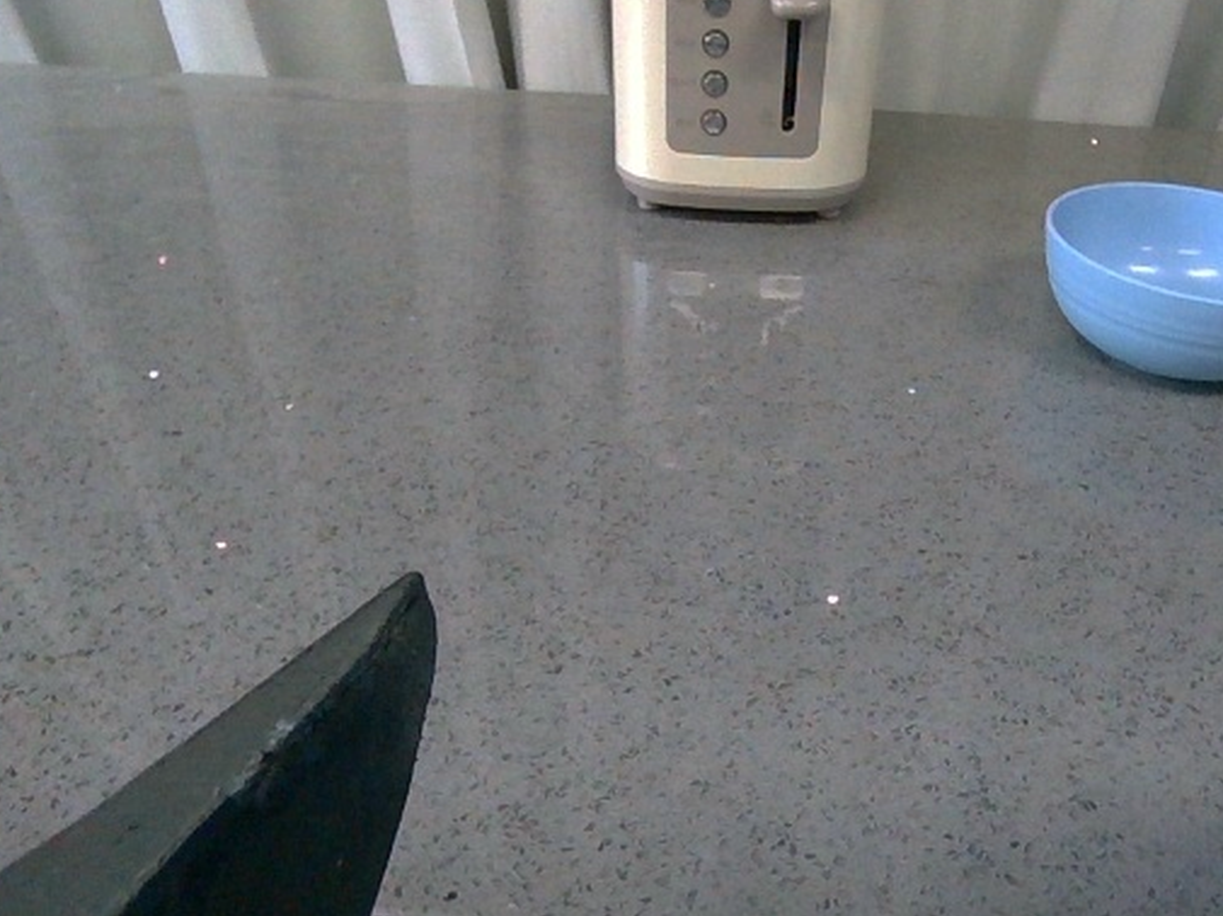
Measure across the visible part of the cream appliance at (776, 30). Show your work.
Real size ≈ 14.2 cm
Opposite edges: (613, 21), (879, 36)
Apparent size = √((879 - 613)² + (36 - 21)²) = 266 px
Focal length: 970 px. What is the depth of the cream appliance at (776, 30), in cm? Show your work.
Depth = focal length × real size / apparent size = 970 × 14.2 / 266 = 51.8 cm
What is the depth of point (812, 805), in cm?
24.6
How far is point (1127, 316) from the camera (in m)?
0.396
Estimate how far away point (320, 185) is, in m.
0.605
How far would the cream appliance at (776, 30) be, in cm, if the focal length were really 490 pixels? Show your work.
Depth = focal length × real size / apparent size = 490 × 14.2 / 266 = 26.2 cm
